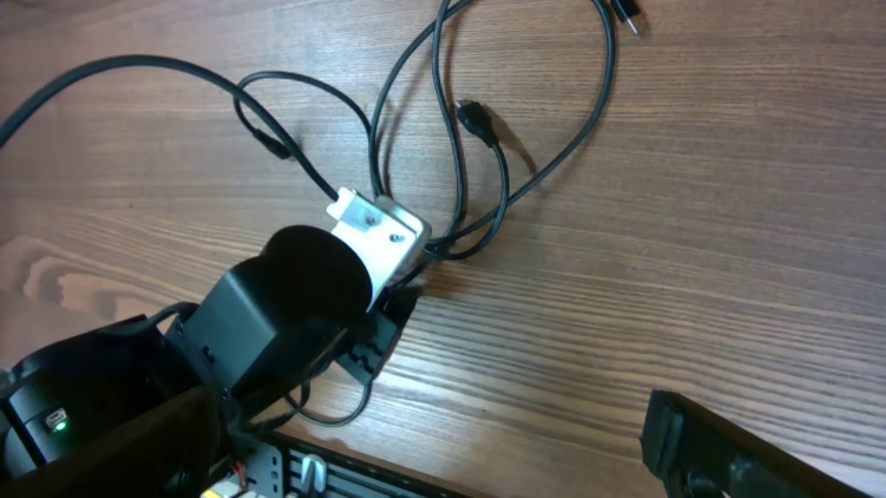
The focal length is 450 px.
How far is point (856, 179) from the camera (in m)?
0.280
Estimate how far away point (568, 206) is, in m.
0.352
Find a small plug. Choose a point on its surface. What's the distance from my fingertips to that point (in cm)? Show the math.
Where the fingertips would meet: at (437, 412), depth ≈ 9.5 cm
Small plug: at (472, 115), depth ≈ 34.9 cm
Ahead = object depth − fingertip depth = 34.9 − 9.5 = 25.4 cm
Right of the fingertips ≈ 2.7 cm
Down from the fingertips ≈ -13.8 cm
Total distance = √(ahead² + right² + down²) = √(25.4² + 2.7² + (-13.8)²) = 29.0 cm
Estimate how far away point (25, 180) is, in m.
0.639
